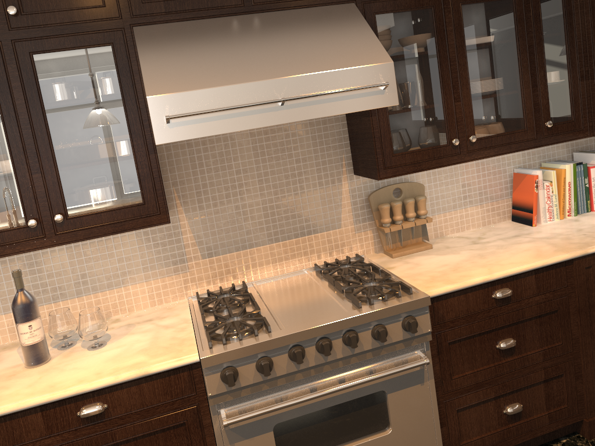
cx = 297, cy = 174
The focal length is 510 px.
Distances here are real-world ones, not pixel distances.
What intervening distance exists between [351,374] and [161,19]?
1.58m

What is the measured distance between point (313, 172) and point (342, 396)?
40.9 inches

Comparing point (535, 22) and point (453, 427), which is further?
point (535, 22)

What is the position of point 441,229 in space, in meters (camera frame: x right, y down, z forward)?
(0.78, 0.30, 2.78)

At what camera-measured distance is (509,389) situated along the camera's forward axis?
225 centimetres

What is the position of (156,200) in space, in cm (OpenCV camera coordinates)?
(-57, 10, 207)

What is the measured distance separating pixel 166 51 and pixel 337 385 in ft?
4.66

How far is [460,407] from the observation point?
2.19 meters

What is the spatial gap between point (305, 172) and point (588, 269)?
4.48 ft

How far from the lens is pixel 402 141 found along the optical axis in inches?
92.5

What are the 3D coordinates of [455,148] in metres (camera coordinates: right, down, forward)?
(0.74, -0.12, 2.42)

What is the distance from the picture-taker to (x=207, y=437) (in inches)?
74.9

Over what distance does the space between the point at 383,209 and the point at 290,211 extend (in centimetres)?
46

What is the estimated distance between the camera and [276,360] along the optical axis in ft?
6.21

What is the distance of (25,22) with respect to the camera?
6.19 ft

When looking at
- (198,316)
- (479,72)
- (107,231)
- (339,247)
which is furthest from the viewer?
(339,247)

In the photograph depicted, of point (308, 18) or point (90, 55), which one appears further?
point (308, 18)

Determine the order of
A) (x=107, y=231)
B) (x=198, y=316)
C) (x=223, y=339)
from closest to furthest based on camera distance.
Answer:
(x=223, y=339), (x=107, y=231), (x=198, y=316)

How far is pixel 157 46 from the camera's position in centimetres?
192

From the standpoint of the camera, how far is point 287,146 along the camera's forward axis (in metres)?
2.51

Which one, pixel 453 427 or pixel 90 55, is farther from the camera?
pixel 453 427

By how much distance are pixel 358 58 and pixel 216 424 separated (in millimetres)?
1464

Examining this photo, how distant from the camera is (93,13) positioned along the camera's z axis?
1.95 metres
